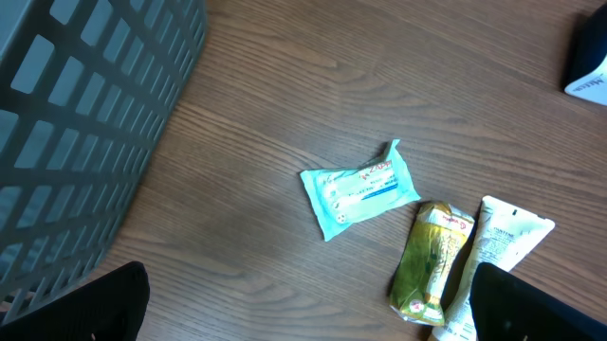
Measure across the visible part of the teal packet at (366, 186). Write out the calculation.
Real size ≈ 12.3 cm
Opposite edges: (313, 207), (408, 171)
Apparent size = √((408 − 313)² + (207 − 171)²) = 102 px
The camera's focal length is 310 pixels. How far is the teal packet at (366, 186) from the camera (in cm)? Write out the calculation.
Distance = focal length × real size ÷ apparent size = 310 × 12.3 ÷ 102 = 37.4 cm
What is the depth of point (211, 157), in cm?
36.7
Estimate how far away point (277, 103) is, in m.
0.377
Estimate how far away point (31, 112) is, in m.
0.149
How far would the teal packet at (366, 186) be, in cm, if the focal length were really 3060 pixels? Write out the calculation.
Distance = focal length × real size ÷ apparent size = 3060 × 12.3 ÷ 102 = 369.0 cm
